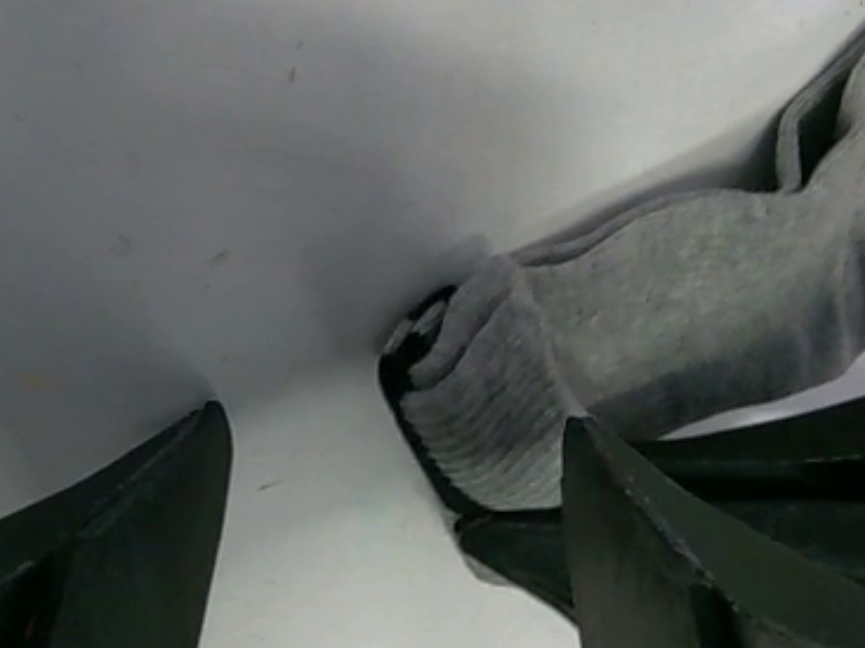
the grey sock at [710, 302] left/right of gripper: right
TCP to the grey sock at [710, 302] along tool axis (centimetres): 4.8
